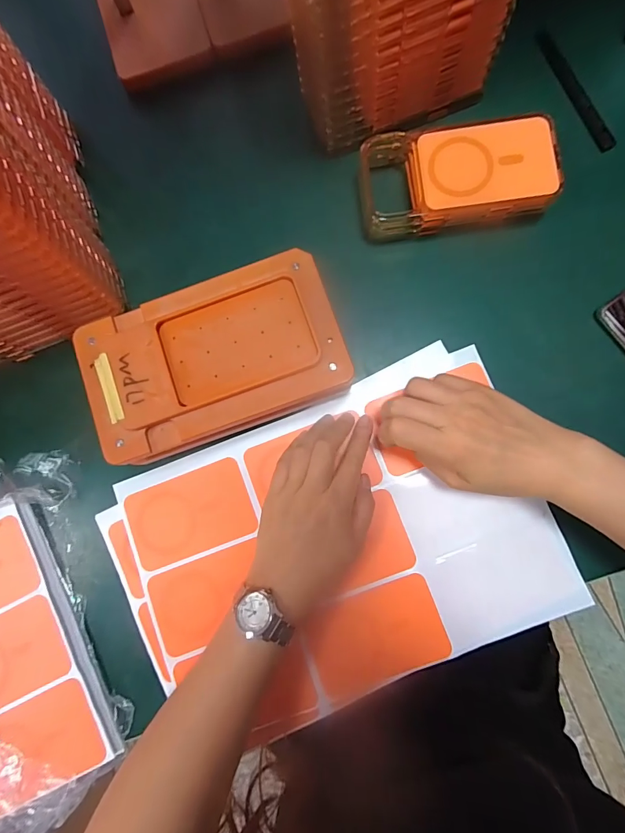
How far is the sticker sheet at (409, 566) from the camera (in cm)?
33.2
